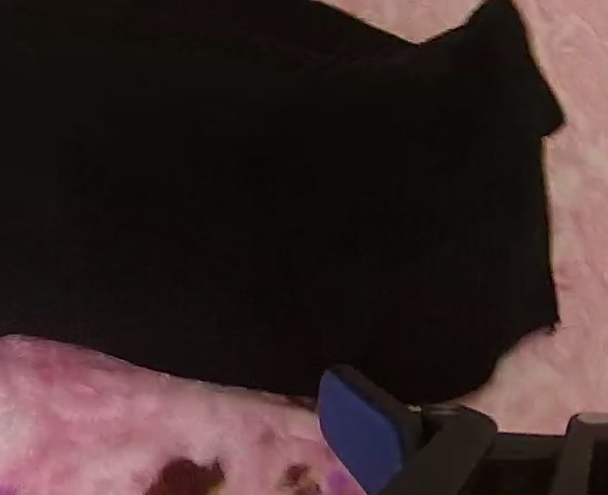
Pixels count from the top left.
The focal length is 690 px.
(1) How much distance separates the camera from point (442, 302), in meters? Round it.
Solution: The camera is 0.41 meters from point (442, 302).
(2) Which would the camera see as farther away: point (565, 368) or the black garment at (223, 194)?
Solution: point (565, 368)
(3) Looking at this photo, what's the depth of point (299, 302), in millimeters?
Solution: That's 369 millimeters.
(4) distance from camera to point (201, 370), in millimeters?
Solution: 340 millimeters.
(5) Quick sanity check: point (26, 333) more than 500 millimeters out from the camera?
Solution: No
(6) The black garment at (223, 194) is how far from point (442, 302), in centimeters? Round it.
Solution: It comes to 15 centimeters.
